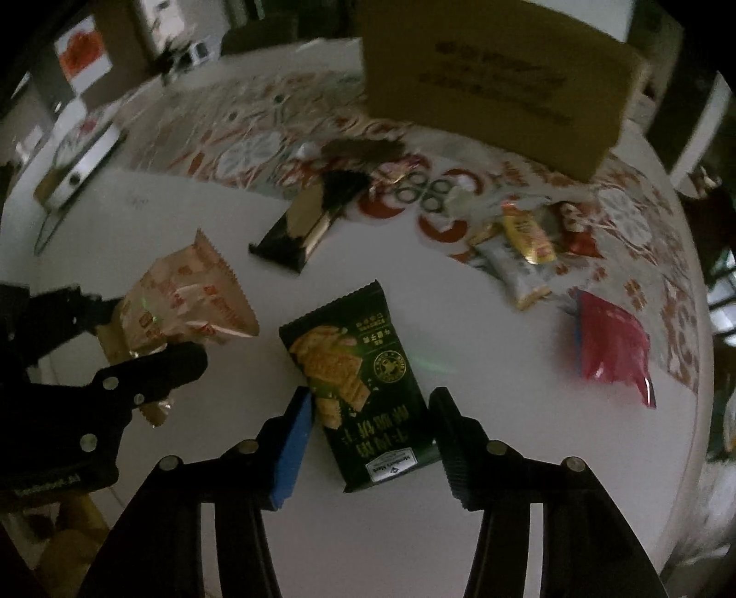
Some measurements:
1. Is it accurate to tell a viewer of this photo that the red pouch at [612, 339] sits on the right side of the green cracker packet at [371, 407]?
Yes.
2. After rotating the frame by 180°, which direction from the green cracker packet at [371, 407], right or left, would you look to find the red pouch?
Left.
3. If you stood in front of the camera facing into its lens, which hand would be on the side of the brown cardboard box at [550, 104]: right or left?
Left.
